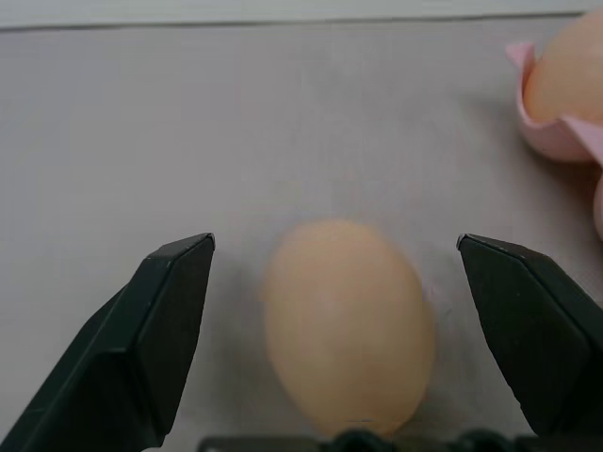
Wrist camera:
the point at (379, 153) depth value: 13.3 centimetres
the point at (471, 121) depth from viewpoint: 14.1 centimetres
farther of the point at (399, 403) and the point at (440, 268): the point at (440, 268)
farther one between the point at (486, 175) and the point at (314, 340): the point at (486, 175)
